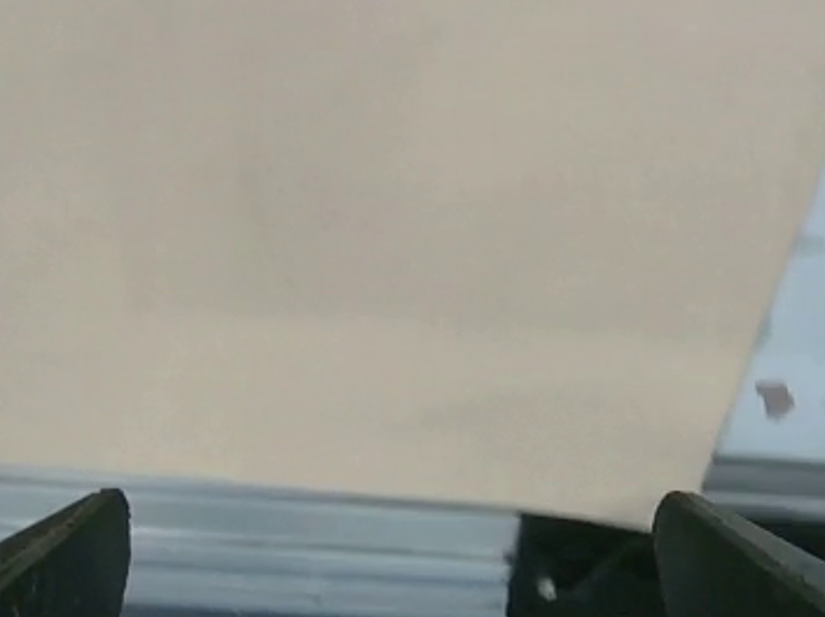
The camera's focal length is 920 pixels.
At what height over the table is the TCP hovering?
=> about 16.3 centimetres
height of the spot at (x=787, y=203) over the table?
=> about 0.0 centimetres
